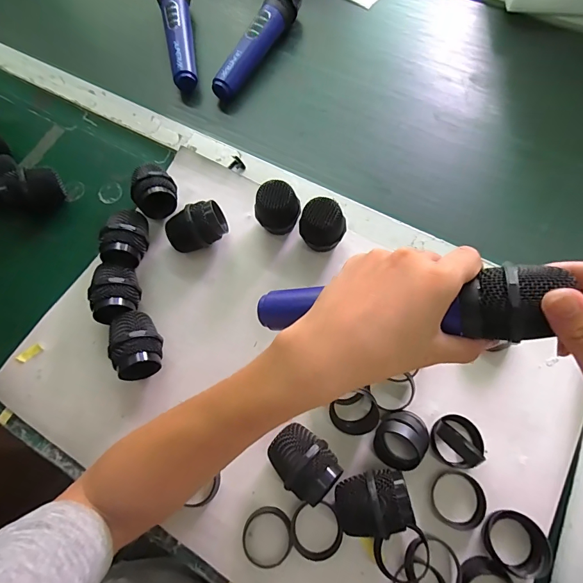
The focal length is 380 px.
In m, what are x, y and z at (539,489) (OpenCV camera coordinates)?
(0.218, 0.173, 0.338)

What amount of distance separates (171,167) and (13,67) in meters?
0.314

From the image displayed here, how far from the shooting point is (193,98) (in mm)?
526

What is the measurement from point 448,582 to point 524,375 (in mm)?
188

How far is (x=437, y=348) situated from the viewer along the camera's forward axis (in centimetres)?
23.1

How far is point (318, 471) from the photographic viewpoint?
0.311m

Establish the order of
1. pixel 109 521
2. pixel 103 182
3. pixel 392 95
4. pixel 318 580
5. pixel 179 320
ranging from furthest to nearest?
pixel 392 95 > pixel 103 182 > pixel 179 320 > pixel 318 580 > pixel 109 521

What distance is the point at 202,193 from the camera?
0.448 meters

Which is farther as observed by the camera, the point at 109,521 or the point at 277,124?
the point at 277,124

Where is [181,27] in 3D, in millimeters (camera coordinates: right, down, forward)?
(-154, -371, 513)

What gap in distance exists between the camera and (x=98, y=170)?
46.9cm

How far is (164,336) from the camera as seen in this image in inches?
15.19

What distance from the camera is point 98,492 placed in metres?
0.277

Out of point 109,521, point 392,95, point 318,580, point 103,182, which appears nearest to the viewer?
point 109,521

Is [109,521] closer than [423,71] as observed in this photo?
Yes

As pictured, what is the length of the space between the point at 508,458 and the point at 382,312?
0.807 feet

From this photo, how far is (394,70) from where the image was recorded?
53.8cm

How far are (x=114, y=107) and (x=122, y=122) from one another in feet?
0.096

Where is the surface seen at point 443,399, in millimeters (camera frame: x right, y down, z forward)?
(145, 103, 365)

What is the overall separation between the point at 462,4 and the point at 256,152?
408 mm

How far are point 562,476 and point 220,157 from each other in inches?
18.99

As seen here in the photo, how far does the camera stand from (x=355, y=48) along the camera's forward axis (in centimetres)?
54.7

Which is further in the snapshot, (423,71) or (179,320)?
(423,71)
